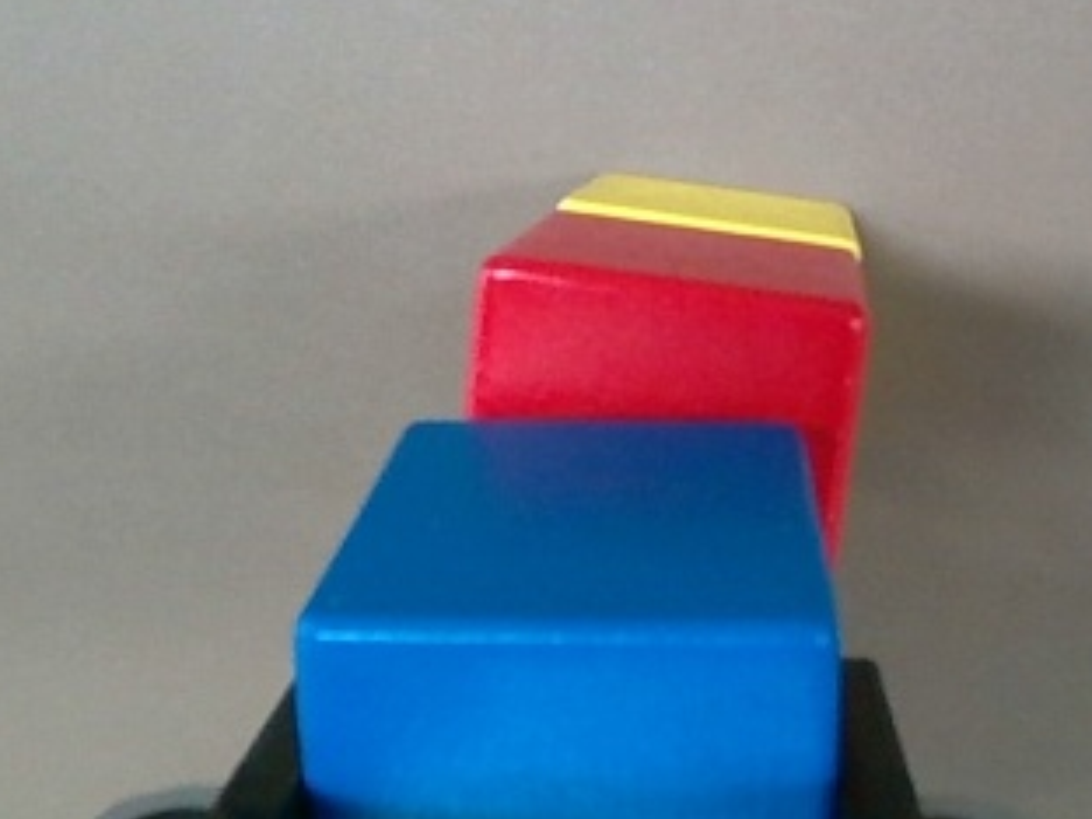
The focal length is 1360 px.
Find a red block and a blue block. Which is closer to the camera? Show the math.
Red block: pixel (617, 320), depth ≈ 16.7 cm
Blue block: pixel (568, 638), depth ≈ 12.2 cm
Comparison: 12.2 < 16.7
Closer: blue block
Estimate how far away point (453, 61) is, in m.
0.26
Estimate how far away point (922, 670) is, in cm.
27.3
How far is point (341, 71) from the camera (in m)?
0.26
